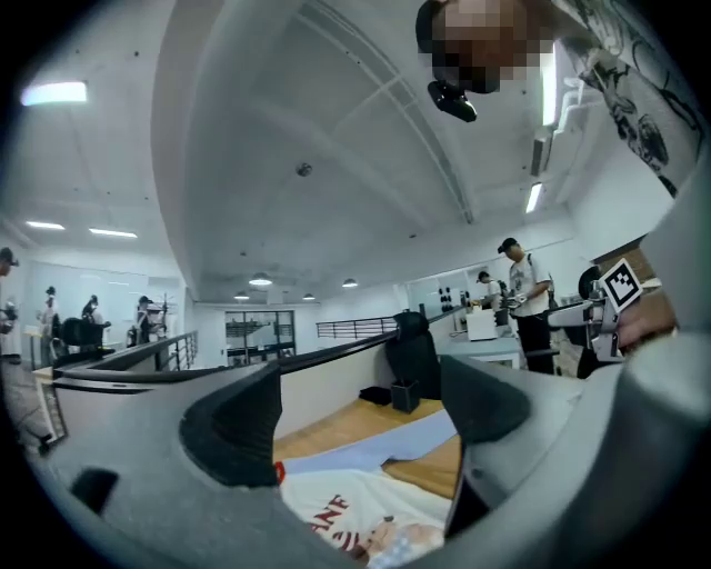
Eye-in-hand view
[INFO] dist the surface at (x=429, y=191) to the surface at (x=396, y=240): 90.0 in
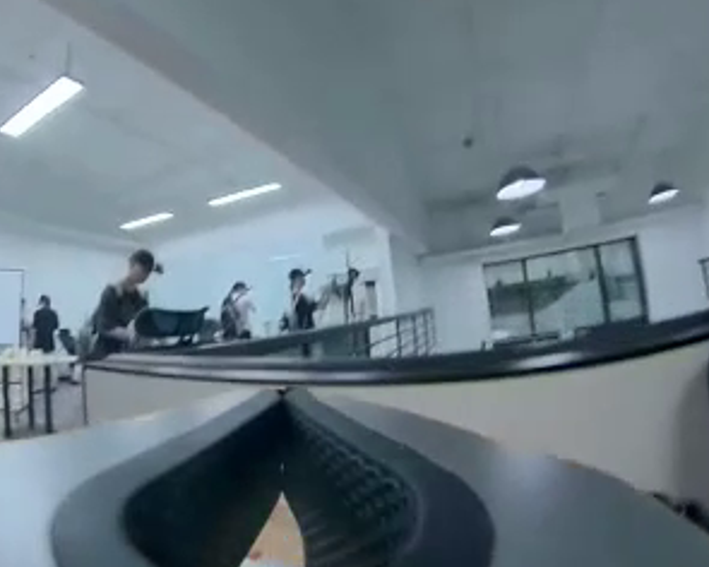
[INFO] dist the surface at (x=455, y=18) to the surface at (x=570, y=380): 135.7 in
